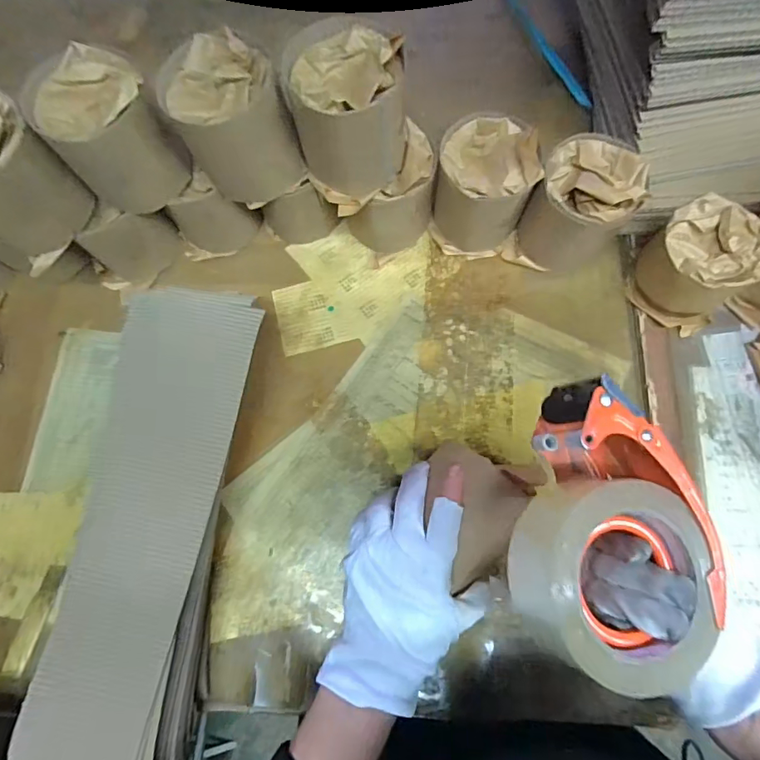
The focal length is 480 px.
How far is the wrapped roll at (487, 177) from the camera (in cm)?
49.2
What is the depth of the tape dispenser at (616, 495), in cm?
30.0
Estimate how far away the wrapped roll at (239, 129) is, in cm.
42.2
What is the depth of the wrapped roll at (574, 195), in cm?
48.4
